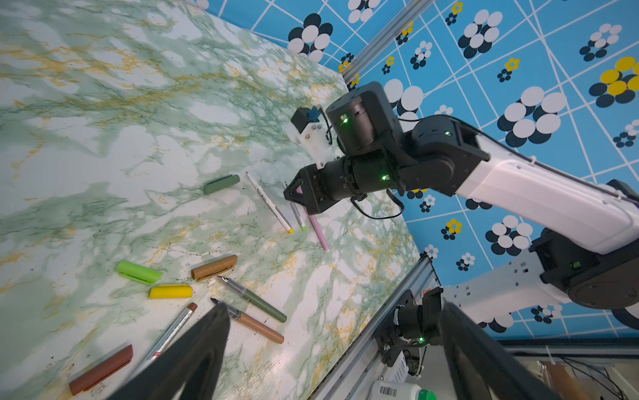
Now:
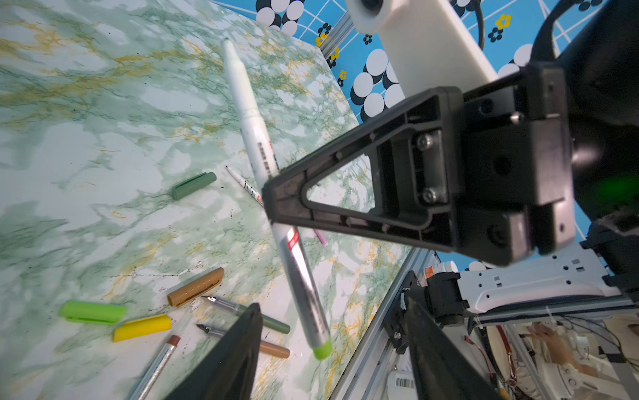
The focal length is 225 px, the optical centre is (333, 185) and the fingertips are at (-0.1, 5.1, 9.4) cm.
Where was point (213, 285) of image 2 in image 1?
[227, 268]
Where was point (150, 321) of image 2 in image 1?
[176, 287]
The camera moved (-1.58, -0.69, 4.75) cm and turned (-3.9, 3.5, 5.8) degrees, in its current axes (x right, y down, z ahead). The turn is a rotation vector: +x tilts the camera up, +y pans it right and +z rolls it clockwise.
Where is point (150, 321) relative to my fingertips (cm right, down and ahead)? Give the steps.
Match in image 1: (176, 287)
Lens distortion: small
With the camera's turn undone = (176, 287) rotated by (3.9, -3.5, -5.8) degrees = (171, 289)
Disparity in y = 289 - 321 = -32 px
Pixels from centre = 289 - 185 = 104 px
Depth = (focal length × move down - pixels from centre × move ahead) / disparity = (225 × (-0.69) - 104 × 4.75) / (-32) = (-155.25 - 494) / (-32) = -649.25 / (-32) = 20.3 cm
Right of the camera ≈ -16.7 cm
Down from the camera ≈ 11.5 cm
Offset = (right, down, depth) - fingertips = (-16.7, 11.5, 20.3) - (-0.1, 5.1, 9.4) = (-16.6, 6.4, 10.9) cm
If I closed now, would that point be between the fingertips? no
